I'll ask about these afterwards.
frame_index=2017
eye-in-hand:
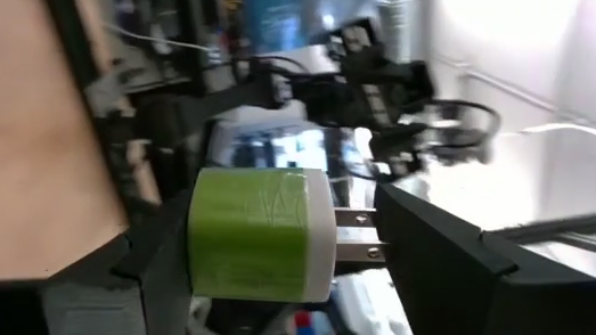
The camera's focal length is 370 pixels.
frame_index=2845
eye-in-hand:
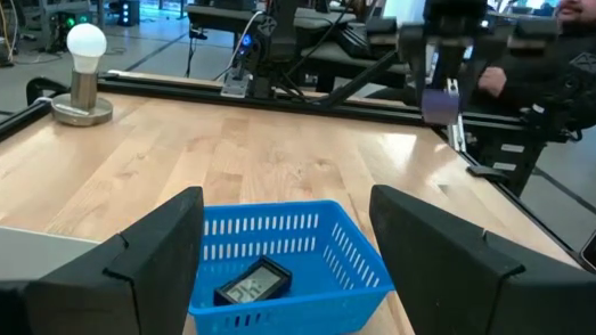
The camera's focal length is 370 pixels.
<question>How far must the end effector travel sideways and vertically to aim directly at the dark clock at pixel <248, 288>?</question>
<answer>Left by 1.3 cm / down by 16.6 cm</answer>
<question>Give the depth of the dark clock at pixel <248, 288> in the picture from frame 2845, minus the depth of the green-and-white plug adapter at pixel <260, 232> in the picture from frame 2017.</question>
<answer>21.7 cm</answer>
